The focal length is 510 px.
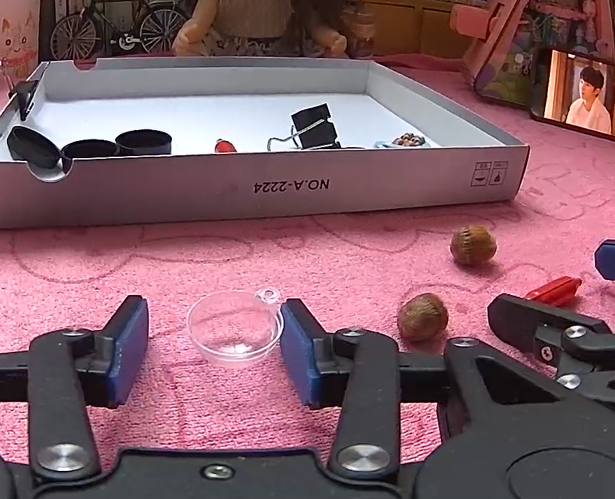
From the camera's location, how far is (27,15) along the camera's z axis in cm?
42.0

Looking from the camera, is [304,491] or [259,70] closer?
[304,491]

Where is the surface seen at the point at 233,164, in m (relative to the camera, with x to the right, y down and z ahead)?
(-0.033, -0.038, 0.224)

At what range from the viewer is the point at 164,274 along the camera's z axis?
0.200m

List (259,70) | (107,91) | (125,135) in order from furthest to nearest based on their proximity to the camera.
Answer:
(259,70), (107,91), (125,135)

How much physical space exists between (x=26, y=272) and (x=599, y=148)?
481 mm

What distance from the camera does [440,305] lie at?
0.594ft

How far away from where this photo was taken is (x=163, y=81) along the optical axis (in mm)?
403

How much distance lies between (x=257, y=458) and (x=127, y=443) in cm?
8.3

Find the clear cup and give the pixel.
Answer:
(235, 327)

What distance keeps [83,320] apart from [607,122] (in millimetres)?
519

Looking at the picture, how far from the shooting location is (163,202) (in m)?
0.223

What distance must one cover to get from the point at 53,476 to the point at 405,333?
0.141 m

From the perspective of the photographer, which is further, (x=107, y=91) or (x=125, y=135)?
(x=107, y=91)

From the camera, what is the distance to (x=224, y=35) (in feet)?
1.658

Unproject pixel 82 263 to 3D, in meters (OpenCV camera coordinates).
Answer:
(-0.092, 0.007, 0.197)

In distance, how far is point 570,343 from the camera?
0.465 ft

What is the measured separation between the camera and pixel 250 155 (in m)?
0.224
